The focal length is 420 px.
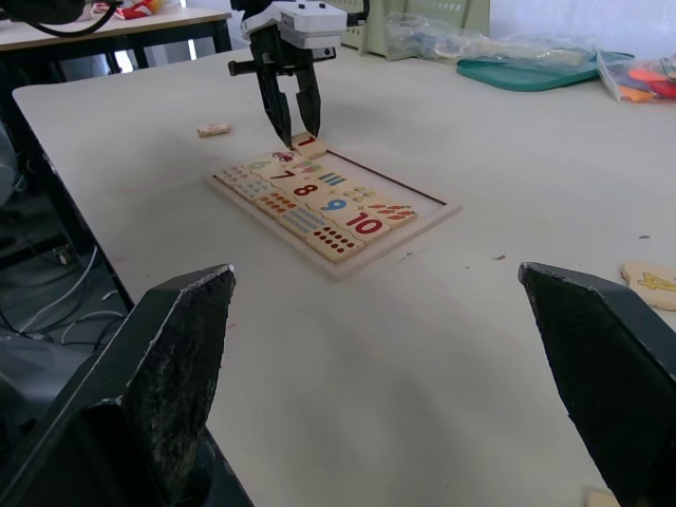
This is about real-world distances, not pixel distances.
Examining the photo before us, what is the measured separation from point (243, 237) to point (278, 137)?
191mm

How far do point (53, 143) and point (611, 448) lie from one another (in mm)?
594

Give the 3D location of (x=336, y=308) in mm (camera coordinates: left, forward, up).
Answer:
(2, 243, -33)

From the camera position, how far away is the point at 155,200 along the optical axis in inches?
14.17

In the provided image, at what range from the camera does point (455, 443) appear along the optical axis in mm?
174

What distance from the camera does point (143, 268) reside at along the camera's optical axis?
28.1 centimetres

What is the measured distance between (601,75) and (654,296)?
45.4cm

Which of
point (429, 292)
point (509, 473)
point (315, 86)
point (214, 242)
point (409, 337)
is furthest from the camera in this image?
point (315, 86)

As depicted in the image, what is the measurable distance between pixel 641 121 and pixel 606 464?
0.508 m

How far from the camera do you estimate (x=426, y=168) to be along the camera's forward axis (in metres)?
0.383

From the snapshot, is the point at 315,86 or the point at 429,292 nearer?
the point at 429,292

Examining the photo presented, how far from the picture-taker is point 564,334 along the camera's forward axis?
0.084 metres

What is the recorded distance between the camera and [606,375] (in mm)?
70

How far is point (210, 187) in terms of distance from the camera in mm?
375

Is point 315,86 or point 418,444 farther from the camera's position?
point 315,86

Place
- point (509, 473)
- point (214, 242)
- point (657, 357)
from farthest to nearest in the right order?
1. point (214, 242)
2. point (509, 473)
3. point (657, 357)

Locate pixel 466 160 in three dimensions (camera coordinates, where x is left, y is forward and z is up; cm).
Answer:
(-12.1, 39.3, 8.8)

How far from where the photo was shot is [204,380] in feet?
0.265

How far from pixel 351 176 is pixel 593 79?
443mm

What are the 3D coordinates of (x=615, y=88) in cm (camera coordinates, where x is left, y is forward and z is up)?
(-34.8, 51.4, 20.7)

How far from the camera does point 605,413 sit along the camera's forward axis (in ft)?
0.232

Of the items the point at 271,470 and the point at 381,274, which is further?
the point at 381,274

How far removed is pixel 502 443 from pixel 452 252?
0.135 m
